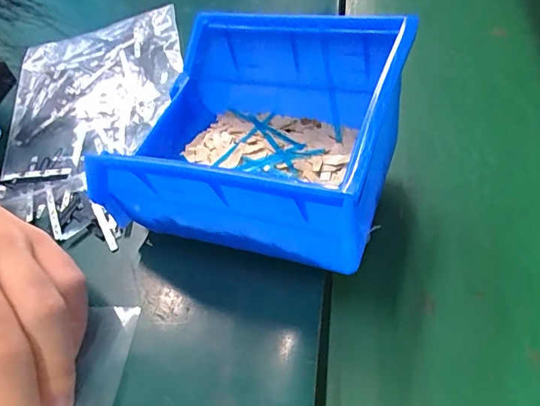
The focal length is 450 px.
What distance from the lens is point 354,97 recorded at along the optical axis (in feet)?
0.789

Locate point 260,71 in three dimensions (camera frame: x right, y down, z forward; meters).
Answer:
(-0.005, -0.072, 0.251)

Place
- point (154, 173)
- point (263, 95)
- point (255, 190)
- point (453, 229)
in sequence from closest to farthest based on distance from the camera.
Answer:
point (255, 190) < point (154, 173) < point (453, 229) < point (263, 95)

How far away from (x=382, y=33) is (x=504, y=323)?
0.145 metres

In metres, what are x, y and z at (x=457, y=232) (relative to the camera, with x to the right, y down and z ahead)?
(0.100, 0.015, 0.235)

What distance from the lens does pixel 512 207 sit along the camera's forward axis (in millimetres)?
243

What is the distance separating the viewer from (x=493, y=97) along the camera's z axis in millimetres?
285

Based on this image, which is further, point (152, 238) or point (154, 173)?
point (152, 238)

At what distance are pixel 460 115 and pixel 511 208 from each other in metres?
0.071

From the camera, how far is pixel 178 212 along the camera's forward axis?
0.220 m

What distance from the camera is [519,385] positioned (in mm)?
184

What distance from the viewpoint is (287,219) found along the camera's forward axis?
186 mm

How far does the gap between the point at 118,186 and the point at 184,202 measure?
0.106ft

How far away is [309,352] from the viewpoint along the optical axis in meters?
0.195

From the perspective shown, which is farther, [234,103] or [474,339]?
[234,103]

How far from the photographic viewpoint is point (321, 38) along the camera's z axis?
0.736 ft

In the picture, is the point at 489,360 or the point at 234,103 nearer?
the point at 489,360

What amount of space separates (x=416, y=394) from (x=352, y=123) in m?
0.142

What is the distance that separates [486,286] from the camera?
0.703 ft

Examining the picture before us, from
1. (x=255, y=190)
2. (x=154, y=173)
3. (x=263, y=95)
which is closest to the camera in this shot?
(x=255, y=190)

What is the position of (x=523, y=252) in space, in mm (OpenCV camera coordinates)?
(128, 25, 222)

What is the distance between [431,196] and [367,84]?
0.073 m
